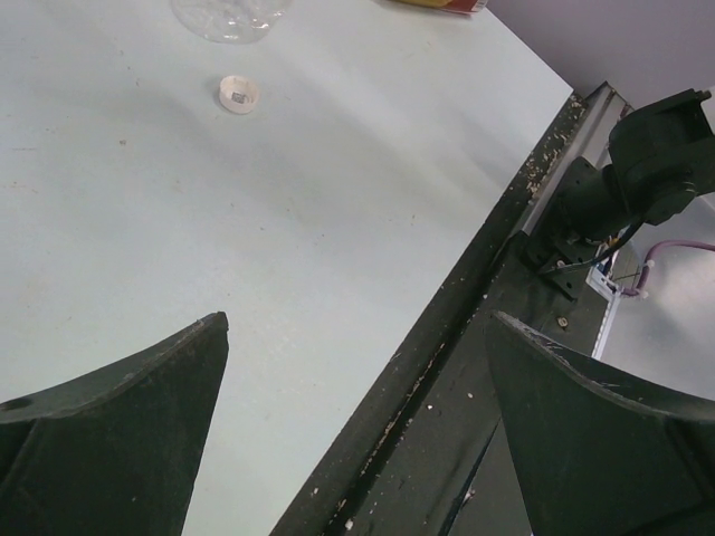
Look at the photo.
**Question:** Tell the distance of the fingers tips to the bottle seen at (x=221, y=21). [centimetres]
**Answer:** 36.6 centimetres

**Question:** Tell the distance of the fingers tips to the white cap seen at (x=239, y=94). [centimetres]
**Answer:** 28.7 centimetres

